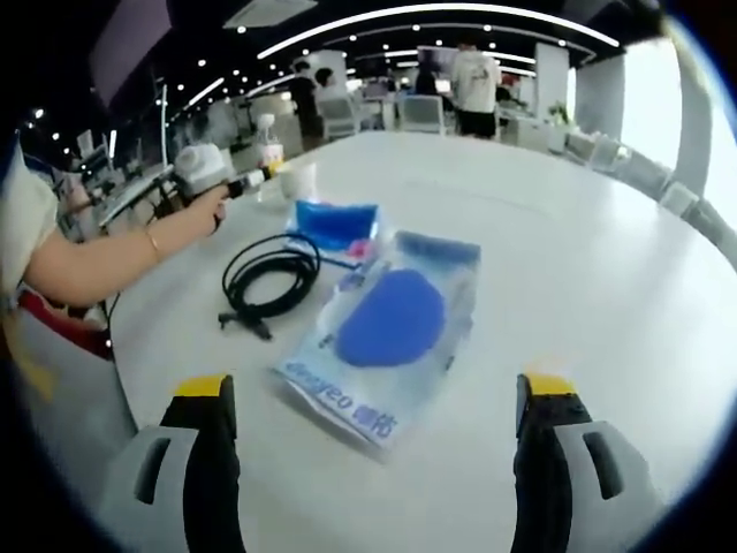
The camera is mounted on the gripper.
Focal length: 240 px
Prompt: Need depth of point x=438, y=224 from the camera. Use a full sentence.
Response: The distance between the lens and point x=438, y=224 is 32.6 centimeters.

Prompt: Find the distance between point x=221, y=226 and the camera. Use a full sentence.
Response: The depth at point x=221, y=226 is 40.1 centimeters.

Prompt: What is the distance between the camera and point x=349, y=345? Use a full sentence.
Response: The depth at point x=349, y=345 is 18.7 centimeters.

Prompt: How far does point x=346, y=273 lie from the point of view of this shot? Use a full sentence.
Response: Point x=346, y=273 is at a depth of 26.4 centimeters.

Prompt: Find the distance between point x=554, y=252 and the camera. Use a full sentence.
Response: The picture puts point x=554, y=252 at a depth of 25.9 centimeters.

